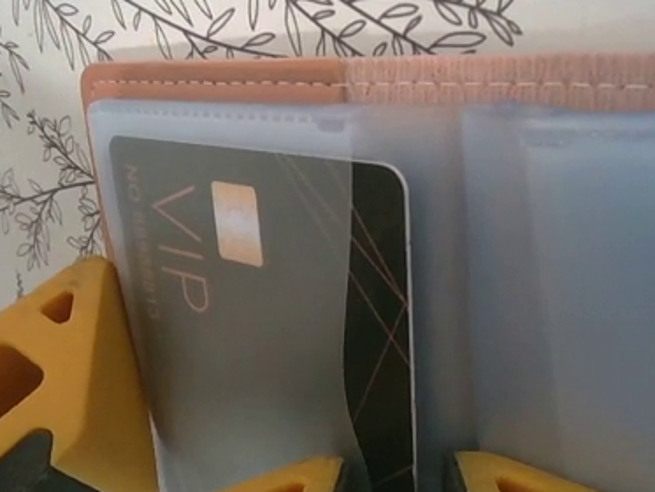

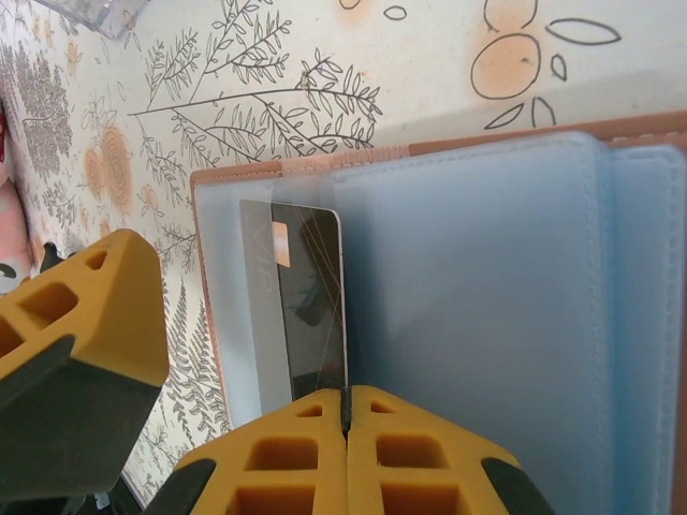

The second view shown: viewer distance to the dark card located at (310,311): 4.2 in
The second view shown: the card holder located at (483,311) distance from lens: 3.2 in
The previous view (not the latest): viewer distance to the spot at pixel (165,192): 4.2 in
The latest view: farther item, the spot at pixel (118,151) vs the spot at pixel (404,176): the spot at pixel (118,151)
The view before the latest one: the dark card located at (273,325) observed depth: 3.9 in
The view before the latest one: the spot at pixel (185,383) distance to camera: 4.6 in
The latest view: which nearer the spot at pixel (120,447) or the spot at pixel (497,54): the spot at pixel (497,54)
